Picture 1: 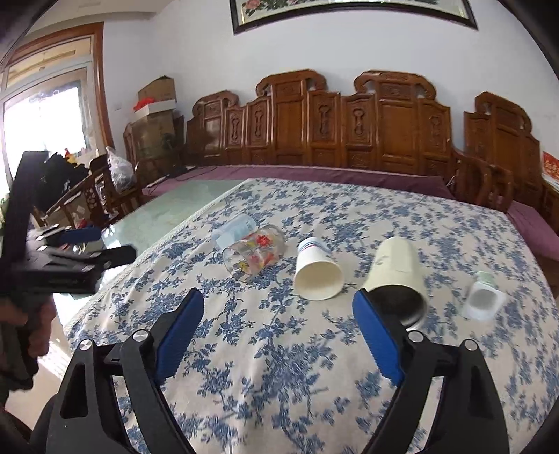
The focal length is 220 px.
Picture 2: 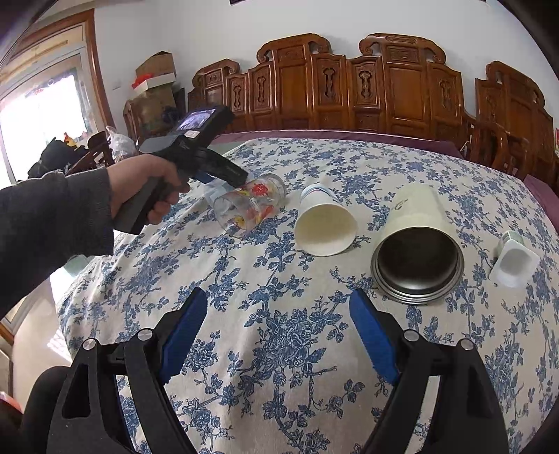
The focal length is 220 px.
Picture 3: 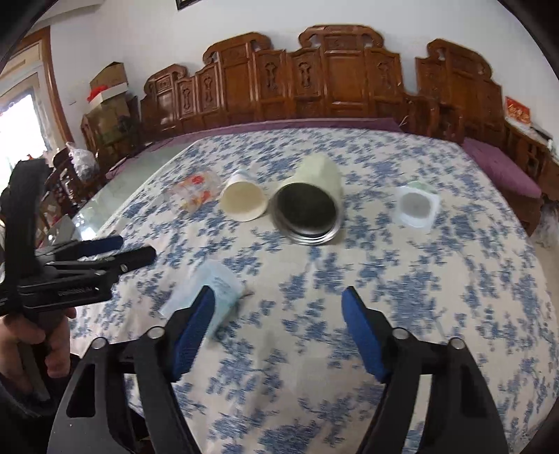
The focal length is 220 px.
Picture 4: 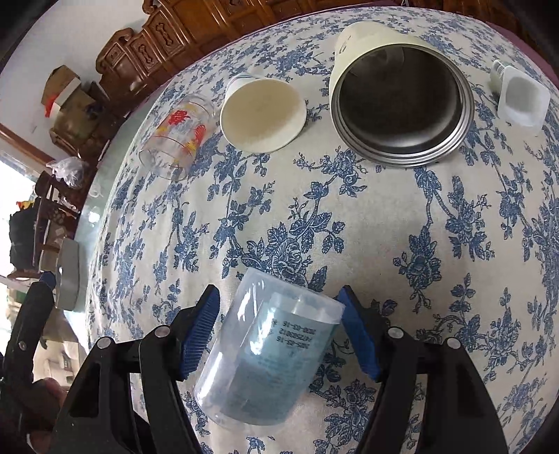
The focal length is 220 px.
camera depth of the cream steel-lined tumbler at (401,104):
115 millimetres.
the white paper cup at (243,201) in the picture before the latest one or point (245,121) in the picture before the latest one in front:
The white paper cup at (243,201) in the picture before the latest one.
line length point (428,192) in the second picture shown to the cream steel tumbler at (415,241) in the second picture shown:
68 millimetres.
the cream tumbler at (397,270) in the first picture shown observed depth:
213 millimetres.
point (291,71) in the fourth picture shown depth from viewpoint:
227 millimetres.
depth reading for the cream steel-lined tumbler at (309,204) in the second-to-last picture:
287 millimetres.
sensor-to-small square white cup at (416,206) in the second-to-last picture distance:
257 millimetres.
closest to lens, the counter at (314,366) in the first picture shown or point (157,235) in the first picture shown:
The counter at (314,366) in the first picture shown.
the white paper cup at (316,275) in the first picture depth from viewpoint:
285 millimetres.
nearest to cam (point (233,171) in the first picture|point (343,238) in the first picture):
Point (343,238) in the first picture.
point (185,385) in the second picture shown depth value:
152 millimetres.
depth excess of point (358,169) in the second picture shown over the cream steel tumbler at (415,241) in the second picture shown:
240 millimetres.
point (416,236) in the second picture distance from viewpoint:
175 millimetres.
